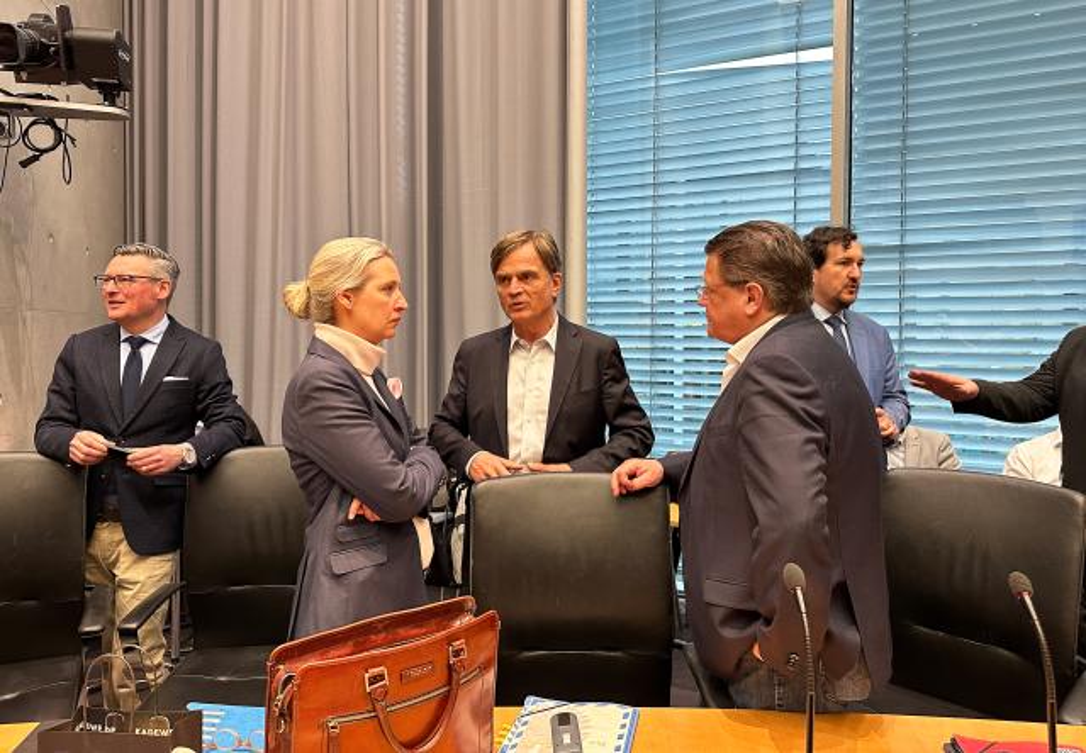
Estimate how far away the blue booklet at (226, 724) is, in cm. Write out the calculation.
Endpoints: (187, 708), (264, 708)
True size ≈ 12.3 cm
Size in pixels = 264 - 187 = 77 px
Focal length ≈ 1030 px
Depth = focal length × true size / size in pixels = 1030 × 12.3 / 77 = 164.5 cm
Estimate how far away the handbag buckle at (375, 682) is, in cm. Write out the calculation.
Endpoints: (377, 666), (377, 701)
True size ≈ 4.3 cm
Size in pixels = 701 - 666 = 35 px
Depth = focal length × true size / size in pixels = 1030 × 4.3 / 35 = 126.5 cm
